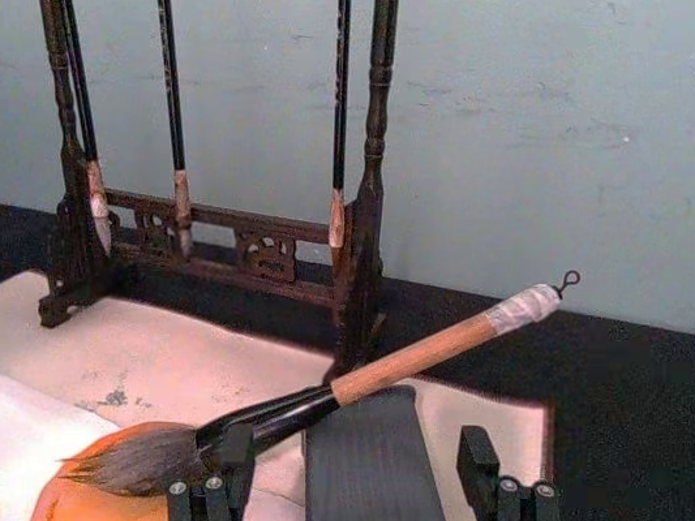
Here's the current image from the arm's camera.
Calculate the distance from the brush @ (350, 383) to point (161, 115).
427 mm.
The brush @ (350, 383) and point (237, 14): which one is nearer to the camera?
The brush @ (350, 383).
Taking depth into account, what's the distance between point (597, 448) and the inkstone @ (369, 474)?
165 mm.
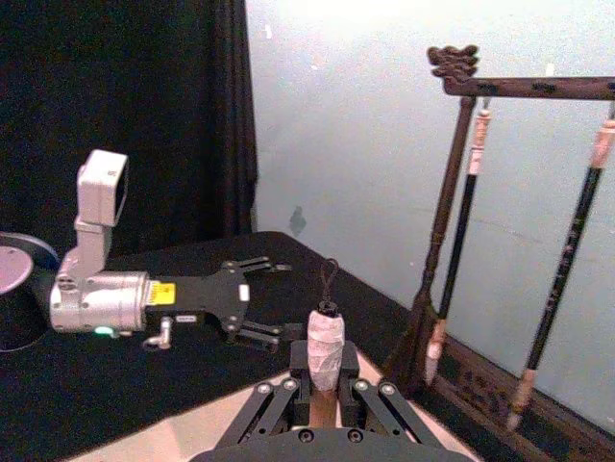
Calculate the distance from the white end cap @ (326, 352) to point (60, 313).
288 mm.
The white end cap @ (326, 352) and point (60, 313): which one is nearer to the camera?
The white end cap @ (326, 352).
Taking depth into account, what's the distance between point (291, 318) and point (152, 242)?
514 mm.
